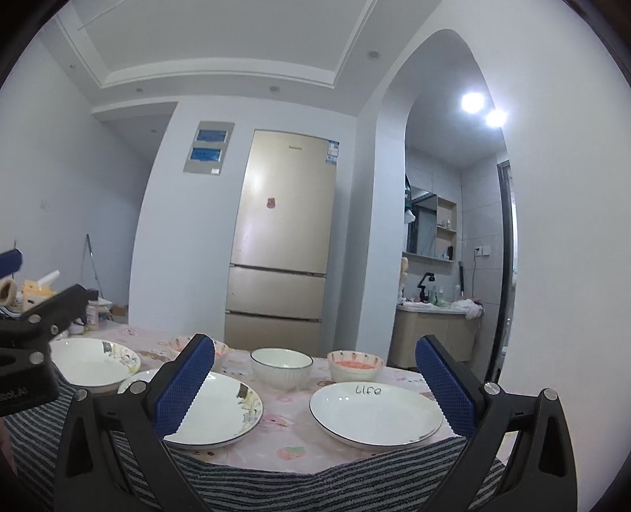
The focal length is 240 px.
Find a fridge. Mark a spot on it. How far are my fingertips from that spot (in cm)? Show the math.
Where the fingertips would meet: pixel (317, 332), depth ≈ 12.9 cm
Fridge: pixel (277, 278), depth ≈ 123.2 cm
Forward = object depth − fingertip depth = 123.2 − 12.9 = 110.3 cm
Right of the fingertips ≈ -19.8 cm
Down from the fingertips ≈ 2.8 cm
Total distance = √(forward² + right² + down²) = √(110.3² + (-19.8)² + 2.8²) = 112.1 cm
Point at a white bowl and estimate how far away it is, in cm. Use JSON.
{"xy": [281, 368], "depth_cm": 36.1}
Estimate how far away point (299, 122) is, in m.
1.806
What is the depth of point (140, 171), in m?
2.751
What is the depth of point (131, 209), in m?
2.715
